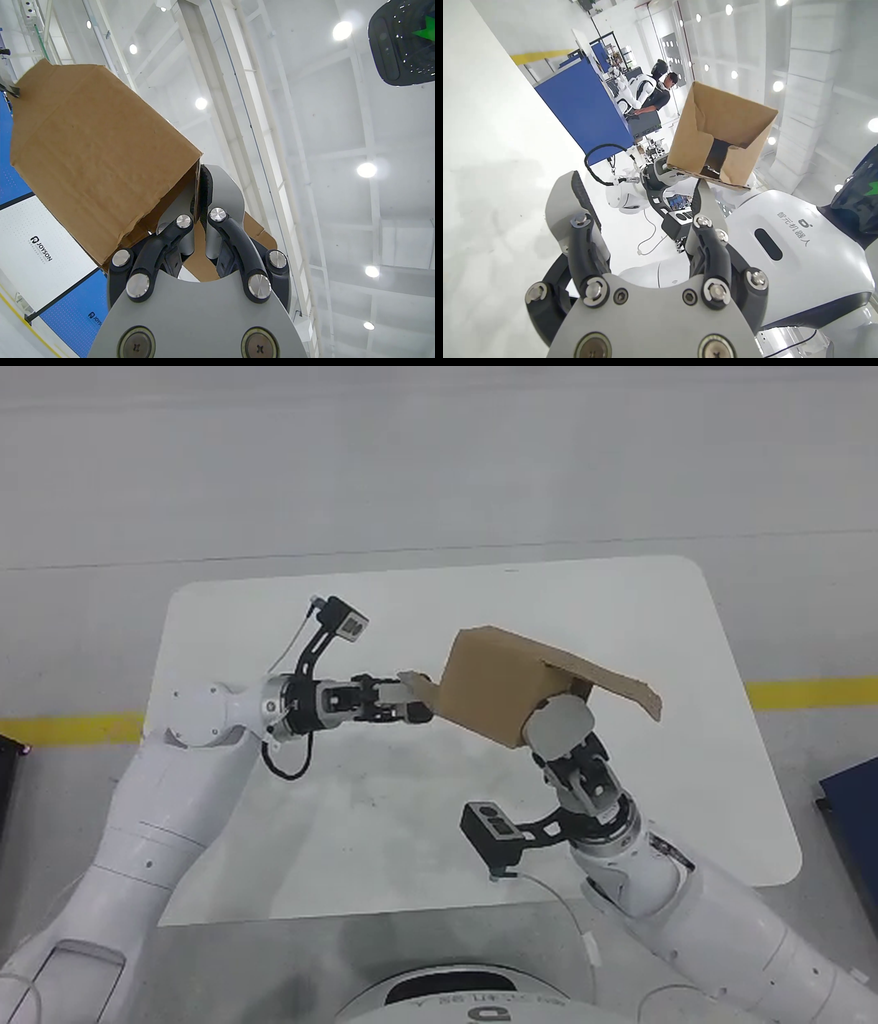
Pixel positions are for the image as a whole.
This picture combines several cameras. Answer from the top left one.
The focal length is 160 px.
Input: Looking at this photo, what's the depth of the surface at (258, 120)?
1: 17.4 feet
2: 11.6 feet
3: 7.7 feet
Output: 2
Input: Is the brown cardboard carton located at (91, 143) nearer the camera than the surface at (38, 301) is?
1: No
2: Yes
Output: 2
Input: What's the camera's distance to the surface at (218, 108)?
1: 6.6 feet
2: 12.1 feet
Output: 2
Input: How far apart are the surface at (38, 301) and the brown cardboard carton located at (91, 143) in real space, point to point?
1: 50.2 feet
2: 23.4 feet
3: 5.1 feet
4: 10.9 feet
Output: 4
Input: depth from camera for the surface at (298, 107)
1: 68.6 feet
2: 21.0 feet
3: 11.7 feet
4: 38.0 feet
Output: 3
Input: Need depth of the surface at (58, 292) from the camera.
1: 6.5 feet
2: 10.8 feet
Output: 1
